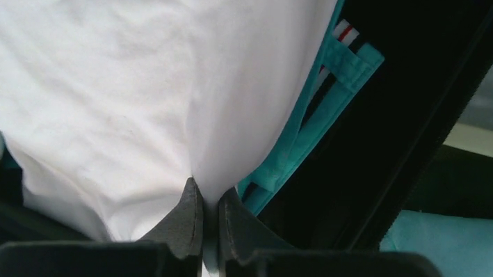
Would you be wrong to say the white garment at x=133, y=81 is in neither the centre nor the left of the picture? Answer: yes
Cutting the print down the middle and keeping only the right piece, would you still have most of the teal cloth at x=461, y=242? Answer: yes
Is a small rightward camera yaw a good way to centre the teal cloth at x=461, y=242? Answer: yes
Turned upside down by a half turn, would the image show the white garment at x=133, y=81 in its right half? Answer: yes
